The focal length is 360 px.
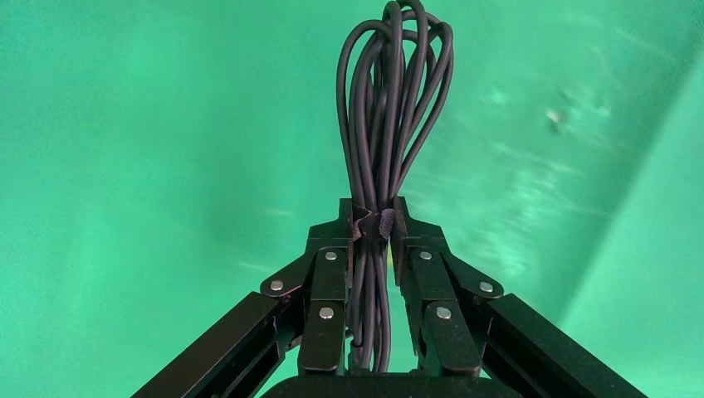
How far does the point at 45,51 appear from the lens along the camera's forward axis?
0.775 feet

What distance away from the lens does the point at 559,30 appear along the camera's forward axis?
0.20m

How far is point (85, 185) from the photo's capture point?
0.25m

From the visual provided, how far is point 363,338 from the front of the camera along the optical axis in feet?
0.52

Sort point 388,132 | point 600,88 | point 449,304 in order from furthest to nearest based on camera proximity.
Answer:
point 600,88
point 388,132
point 449,304

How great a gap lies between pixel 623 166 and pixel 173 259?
0.29m

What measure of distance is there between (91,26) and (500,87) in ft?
0.85

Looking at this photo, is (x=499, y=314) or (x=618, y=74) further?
(x=618, y=74)

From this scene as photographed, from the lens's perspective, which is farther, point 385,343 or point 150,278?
point 150,278

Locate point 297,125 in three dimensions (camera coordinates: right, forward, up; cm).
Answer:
(-3.5, 22.6, 4.9)

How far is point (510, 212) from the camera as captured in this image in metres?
0.22

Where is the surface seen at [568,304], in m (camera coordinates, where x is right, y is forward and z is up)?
(0.134, 0.224, -0.063)

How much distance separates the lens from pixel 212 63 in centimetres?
22.6

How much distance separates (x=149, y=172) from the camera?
0.24 m

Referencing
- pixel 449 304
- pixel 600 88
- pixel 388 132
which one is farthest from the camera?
pixel 600 88

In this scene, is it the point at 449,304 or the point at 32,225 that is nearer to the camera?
the point at 449,304

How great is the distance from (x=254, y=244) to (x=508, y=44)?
0.20m

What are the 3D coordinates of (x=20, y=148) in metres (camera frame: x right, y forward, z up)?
(-0.231, 0.249, 0.038)

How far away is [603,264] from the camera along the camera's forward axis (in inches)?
8.55

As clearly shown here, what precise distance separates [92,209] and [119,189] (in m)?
0.03

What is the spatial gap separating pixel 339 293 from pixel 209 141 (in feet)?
0.56

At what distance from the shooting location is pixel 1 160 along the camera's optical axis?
0.825 feet

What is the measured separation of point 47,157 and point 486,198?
295mm
